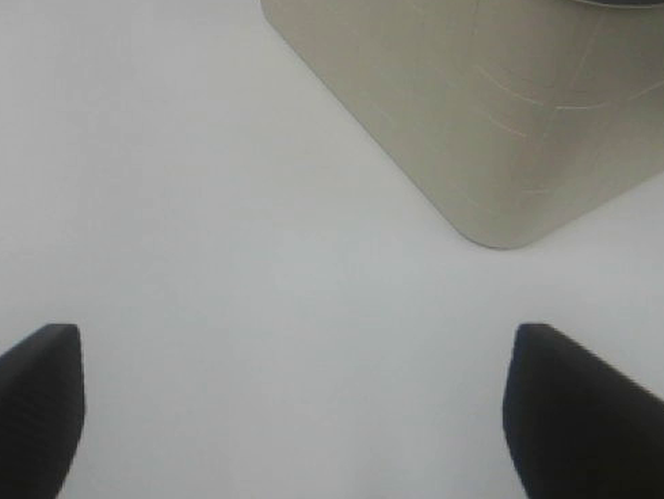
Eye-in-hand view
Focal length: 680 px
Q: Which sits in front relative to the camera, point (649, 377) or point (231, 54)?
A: Point (649, 377)
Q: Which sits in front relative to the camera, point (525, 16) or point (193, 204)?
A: Point (525, 16)
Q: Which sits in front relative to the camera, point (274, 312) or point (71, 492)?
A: Point (71, 492)
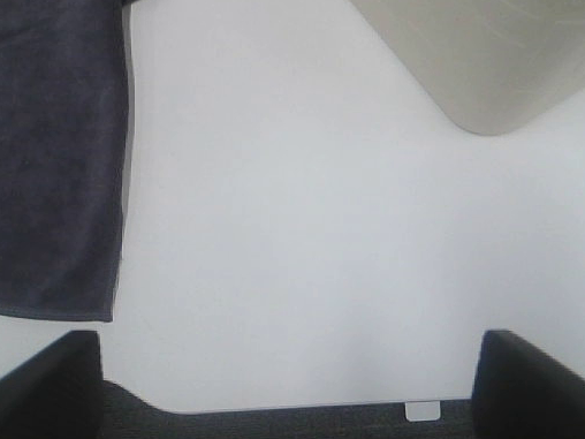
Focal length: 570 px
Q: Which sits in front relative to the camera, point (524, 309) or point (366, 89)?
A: Point (524, 309)
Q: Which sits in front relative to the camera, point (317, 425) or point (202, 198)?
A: Point (317, 425)
